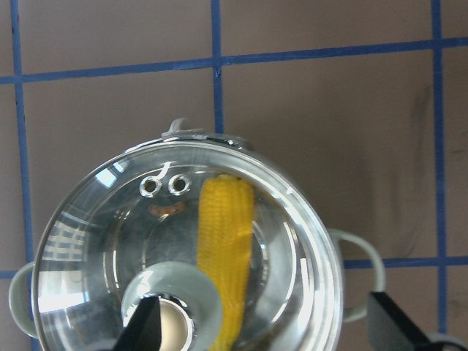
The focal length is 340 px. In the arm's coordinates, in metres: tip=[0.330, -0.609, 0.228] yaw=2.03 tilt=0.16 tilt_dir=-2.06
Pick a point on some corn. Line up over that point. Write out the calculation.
Corn: pixel (227, 195)
Going straight down, the gripper lands at: (265, 241)
Gap right in the image ≈ -0.031 m
Gap up in the image ≈ 0.046 m
Image right, in the arm's axes = (cos(yaw), sin(yaw)) = (cos(2.03), sin(2.03)) = (-0.443, 0.896)
Image up, in the arm's axes = (-sin(yaw), cos(yaw)) = (-0.896, -0.443)
Move = gap right × image right + gap up × image up = -0.031 × (-0.443, 0.896) + 0.046 × (-0.896, -0.443) = (-0.027, -0.048) m
New position = tip + move = (0.330, -0.609) + (-0.027, -0.048) = (0.303, -0.657) m
Distance to move = √((-0.027)² + (-0.048)²) = 0.055 m
Already lined up (within 0.02 m)? 0.055 ≥ 0.02, so no
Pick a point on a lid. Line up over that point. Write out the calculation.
Lid: pixel (189, 221)
Going straight down, the gripper lands at: (265, 241)
Gap right in the image ≈ -0.080 m
Gap up in the image ≈ 0.018 m
Image right, in the arm's axes = (cos(yaw), sin(yaw)) = (cos(2.03), sin(2.03)) = (-0.443, 0.896)
Image up, in the arm's axes = (-sin(yaw), cos(yaw)) = (-0.896, -0.443)
Move = gap right × image right + gap up × image up = -0.080 × (-0.443, 0.896) + 0.018 × (-0.896, -0.443) = (0.019, -0.080) m
New position = tip + move = (0.330, -0.609) + (0.019, -0.080) = (0.349, -0.689) m
Distance to move = √(0.019² + (-0.080)²) = 0.082 m
Already lined up (within 0.02 m)? 0.082 ≥ 0.02, so no
